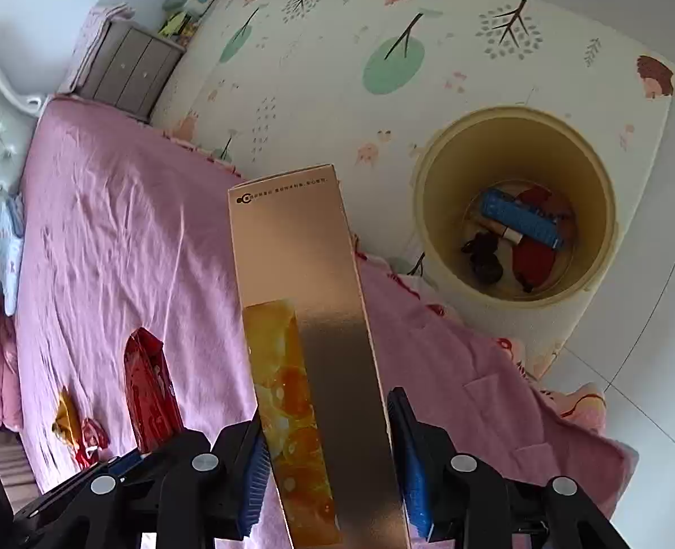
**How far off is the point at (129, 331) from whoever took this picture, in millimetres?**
378 millimetres

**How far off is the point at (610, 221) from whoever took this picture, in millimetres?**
335 millimetres

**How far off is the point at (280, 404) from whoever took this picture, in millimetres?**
89 millimetres

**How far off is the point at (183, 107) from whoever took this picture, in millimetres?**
1279 millimetres

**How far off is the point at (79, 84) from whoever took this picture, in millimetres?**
1067 millimetres

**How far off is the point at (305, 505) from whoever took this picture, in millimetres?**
82 millimetres

